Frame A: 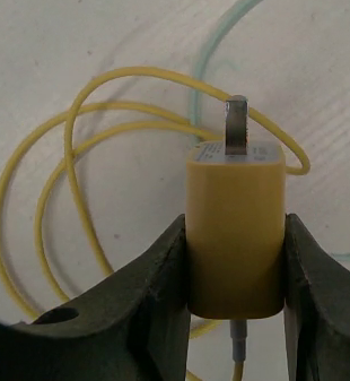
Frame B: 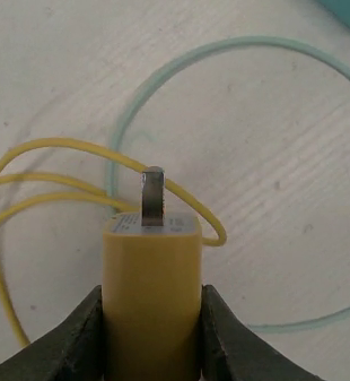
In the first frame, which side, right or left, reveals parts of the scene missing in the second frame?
left

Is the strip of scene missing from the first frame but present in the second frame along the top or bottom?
top

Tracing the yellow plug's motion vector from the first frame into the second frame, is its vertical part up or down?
down

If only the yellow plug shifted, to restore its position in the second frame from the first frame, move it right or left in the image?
left

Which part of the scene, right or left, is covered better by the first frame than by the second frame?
left

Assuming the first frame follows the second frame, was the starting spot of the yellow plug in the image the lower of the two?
yes

